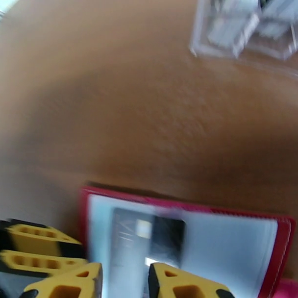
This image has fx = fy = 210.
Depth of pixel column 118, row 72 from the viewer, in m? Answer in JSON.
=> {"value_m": 0.164}
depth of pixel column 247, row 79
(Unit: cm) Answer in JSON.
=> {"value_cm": 12.1}
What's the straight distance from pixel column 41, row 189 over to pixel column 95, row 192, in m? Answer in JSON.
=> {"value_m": 0.075}
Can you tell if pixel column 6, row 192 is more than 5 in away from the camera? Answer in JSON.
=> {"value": true}
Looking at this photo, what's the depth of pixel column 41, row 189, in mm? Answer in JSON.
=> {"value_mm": 188}
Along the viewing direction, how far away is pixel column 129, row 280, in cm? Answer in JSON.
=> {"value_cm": 13.5}
